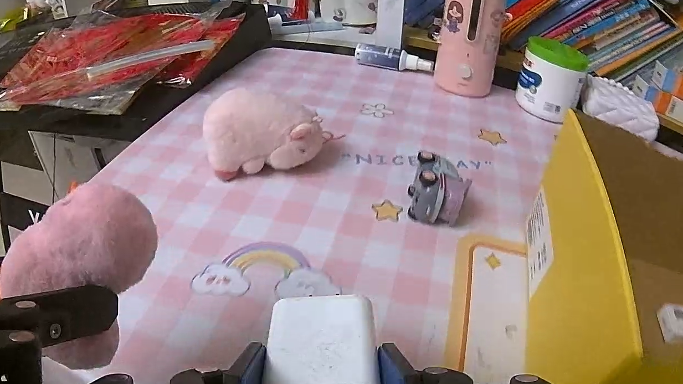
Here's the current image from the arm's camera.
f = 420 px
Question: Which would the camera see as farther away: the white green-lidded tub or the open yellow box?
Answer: white green-lidded tub

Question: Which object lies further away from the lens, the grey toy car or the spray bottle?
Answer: spray bottle

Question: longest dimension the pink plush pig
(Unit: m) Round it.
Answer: 0.11

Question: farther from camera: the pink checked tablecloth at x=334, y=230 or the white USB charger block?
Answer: pink checked tablecloth

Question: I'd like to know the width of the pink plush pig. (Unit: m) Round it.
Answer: 0.07

